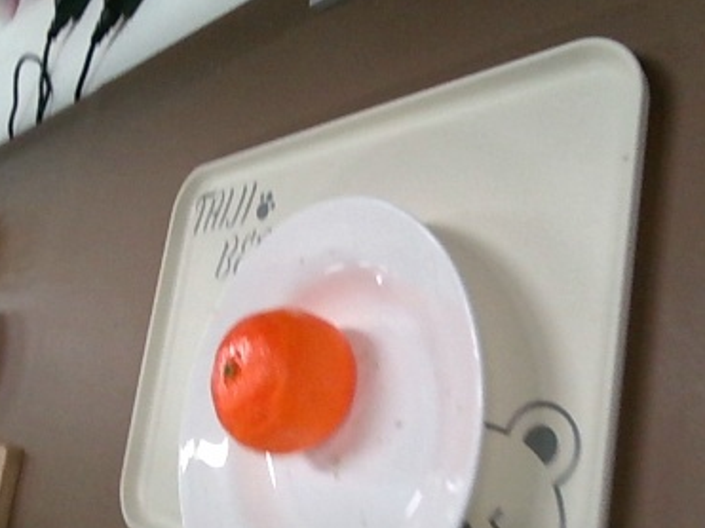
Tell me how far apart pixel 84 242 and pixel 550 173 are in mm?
534

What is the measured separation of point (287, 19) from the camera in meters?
0.542

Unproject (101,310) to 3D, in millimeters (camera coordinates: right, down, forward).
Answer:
(-225, 42, 661)

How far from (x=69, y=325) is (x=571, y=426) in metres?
0.554

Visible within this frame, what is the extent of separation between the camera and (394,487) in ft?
1.101

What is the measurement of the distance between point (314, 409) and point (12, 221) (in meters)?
0.732

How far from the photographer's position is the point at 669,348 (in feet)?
0.876

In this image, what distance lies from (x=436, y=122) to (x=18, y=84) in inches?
34.46

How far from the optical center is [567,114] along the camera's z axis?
1.079 feet

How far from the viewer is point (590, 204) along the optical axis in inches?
12.10

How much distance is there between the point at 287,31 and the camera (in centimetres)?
53.8

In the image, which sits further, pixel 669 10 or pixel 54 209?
pixel 54 209

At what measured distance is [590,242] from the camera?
0.302 metres

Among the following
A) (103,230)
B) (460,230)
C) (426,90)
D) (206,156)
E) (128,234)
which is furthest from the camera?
(103,230)

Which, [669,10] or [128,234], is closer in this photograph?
[669,10]

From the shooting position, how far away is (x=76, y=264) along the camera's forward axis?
0.733 m

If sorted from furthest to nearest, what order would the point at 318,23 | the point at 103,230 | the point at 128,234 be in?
the point at 103,230
the point at 128,234
the point at 318,23

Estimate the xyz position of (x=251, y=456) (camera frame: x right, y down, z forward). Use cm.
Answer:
(-5.8, 11.1, 41.4)

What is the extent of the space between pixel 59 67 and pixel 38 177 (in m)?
0.149

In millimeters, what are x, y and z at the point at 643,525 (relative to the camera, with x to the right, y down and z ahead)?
(105, 94, 255)

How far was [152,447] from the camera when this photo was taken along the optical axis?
51.6 centimetres

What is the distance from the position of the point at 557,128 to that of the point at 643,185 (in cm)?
5.3

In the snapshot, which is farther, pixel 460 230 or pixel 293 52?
pixel 293 52
